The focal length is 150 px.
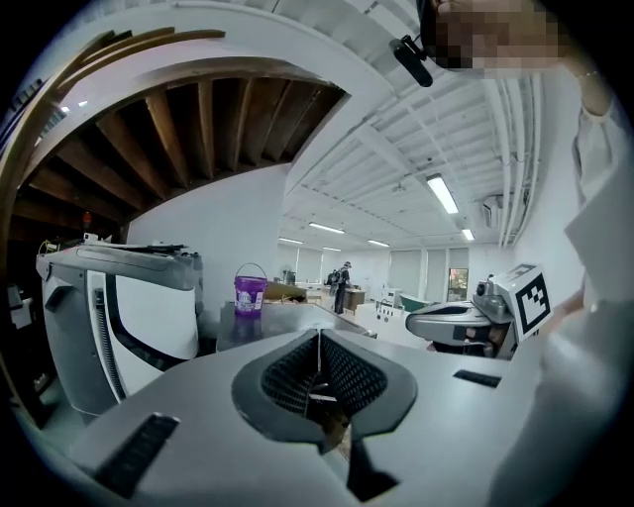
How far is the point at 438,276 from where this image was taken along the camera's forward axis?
14.803 ft

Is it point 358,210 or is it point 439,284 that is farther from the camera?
point 439,284

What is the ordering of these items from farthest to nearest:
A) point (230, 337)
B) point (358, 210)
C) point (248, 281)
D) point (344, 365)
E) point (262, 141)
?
1. point (358, 210)
2. point (262, 141)
3. point (248, 281)
4. point (230, 337)
5. point (344, 365)

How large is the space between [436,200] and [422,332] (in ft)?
9.448

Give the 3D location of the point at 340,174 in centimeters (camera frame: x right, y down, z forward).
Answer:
(38.2, -128.7, 225.2)

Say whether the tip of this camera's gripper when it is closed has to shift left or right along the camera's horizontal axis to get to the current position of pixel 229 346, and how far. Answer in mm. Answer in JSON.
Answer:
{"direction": "left", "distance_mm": 264}

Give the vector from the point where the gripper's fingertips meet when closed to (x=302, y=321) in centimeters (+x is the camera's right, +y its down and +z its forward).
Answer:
(-7.5, 26.8, 55.7)

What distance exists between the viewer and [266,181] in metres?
1.802

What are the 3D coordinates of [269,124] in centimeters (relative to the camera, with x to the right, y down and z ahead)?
(-40.2, -111.3, 101.4)

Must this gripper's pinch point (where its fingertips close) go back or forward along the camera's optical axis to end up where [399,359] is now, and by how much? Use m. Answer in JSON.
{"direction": "back", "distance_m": 0.056}

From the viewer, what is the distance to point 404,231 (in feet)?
14.056

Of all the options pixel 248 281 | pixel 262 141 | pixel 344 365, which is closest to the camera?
pixel 344 365

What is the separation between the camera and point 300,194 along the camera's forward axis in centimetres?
272.7

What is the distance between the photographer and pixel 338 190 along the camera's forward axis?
277.7cm

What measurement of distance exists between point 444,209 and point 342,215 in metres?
2.381

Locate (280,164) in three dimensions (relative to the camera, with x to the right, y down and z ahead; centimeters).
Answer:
(-50.5, -124.8, 188.7)

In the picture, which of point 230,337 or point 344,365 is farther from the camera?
point 230,337

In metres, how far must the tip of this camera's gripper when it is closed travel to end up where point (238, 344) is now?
0.430

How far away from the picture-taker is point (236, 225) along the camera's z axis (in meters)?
1.616

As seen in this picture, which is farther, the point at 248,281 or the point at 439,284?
the point at 439,284

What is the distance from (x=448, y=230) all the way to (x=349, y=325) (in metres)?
4.680

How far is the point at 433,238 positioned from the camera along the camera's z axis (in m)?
4.074

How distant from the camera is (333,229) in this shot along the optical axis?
4478mm

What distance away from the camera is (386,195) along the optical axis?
262.3 centimetres

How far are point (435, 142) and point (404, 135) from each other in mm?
396

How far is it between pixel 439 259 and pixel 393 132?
5.135 meters

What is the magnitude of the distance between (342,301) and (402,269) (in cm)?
283.6
